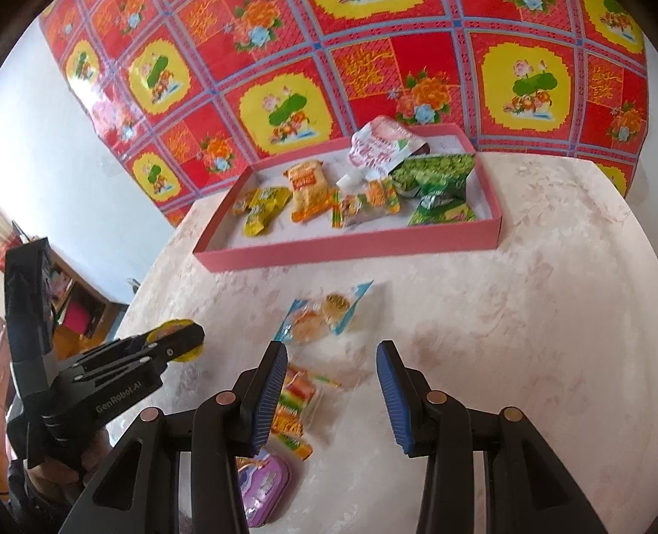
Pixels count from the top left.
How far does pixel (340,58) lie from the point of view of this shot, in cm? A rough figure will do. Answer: Approx. 22 cm.
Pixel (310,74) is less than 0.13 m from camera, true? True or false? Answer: False.
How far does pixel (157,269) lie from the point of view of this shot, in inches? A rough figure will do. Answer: Approx. 13 in.
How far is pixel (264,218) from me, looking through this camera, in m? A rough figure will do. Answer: Approx. 0.27 m.
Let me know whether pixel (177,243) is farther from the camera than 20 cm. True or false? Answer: True.
